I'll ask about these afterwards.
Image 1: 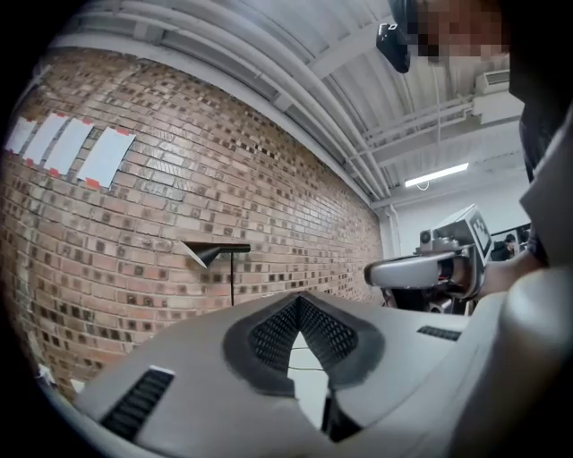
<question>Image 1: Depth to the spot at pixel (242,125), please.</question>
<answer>around 836 mm</answer>
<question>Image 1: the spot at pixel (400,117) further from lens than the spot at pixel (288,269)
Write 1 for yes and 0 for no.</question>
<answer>1</answer>
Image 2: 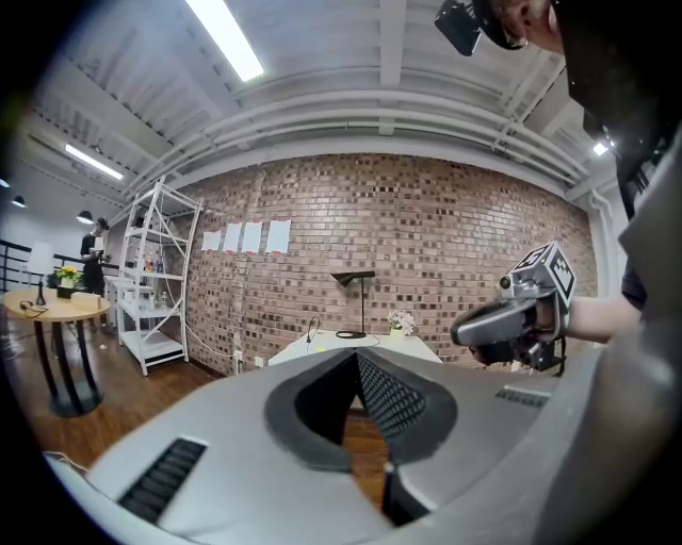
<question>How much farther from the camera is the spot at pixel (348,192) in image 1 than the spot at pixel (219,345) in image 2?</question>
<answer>834 mm</answer>
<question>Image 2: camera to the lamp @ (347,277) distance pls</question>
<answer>around 1100 mm</answer>
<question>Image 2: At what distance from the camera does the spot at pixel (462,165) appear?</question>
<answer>around 1279 mm</answer>
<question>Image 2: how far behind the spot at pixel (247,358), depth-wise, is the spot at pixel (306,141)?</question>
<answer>around 268 mm</answer>
